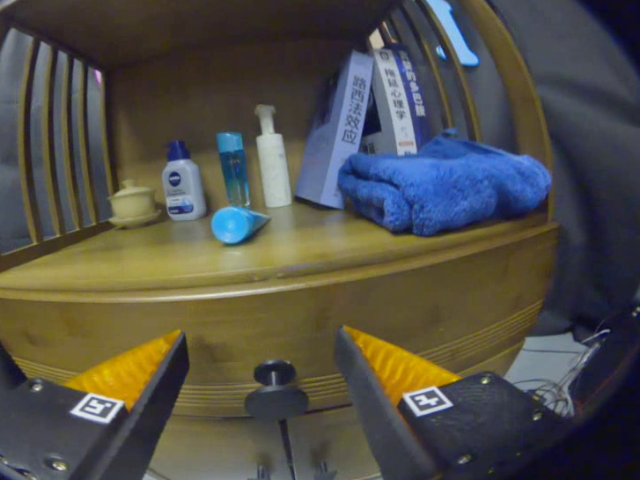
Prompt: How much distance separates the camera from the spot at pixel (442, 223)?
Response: Maybe 19 cm.

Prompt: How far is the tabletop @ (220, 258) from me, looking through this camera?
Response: The camera is 19 cm from the tabletop @ (220, 258).

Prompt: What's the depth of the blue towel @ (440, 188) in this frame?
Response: Roughly 19 cm from the viewpoint.

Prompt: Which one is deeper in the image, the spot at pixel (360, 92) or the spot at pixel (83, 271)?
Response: That would be the spot at pixel (360, 92).

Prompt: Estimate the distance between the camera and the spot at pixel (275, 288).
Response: Depth: 16 cm.

